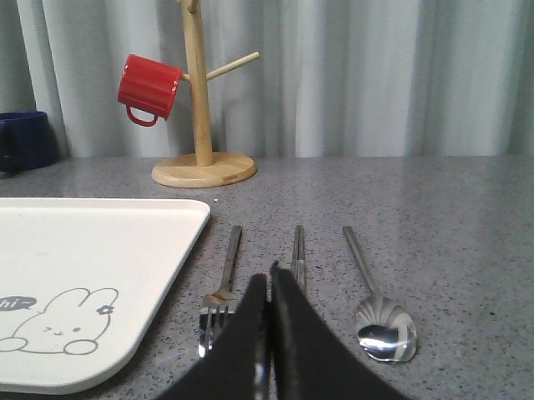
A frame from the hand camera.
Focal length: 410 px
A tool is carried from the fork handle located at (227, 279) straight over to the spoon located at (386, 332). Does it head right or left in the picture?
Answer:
right
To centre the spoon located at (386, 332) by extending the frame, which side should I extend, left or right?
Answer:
right
